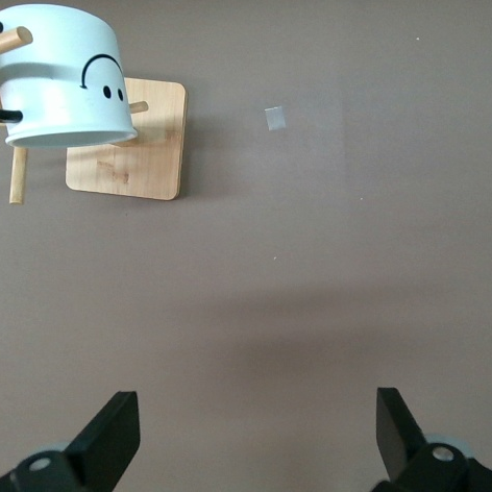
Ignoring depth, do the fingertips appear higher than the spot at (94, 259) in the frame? no
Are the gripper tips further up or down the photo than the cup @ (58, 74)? down
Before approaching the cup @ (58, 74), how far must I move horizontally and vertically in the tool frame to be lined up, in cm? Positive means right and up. -14.9, 17.2
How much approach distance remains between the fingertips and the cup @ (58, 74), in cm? 13.1
